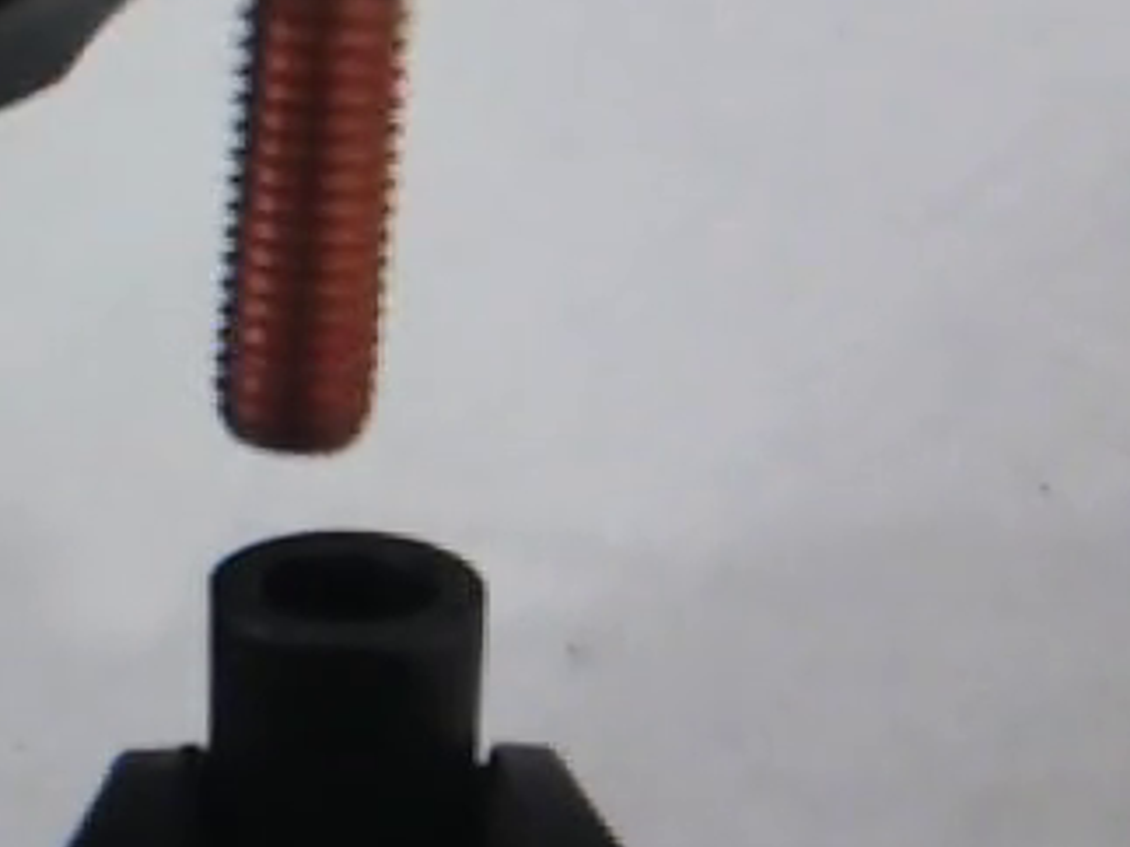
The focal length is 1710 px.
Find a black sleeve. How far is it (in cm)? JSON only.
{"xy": [341, 824], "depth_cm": 10.3}
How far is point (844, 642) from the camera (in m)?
0.274
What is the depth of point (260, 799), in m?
0.104
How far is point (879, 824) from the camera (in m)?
0.250
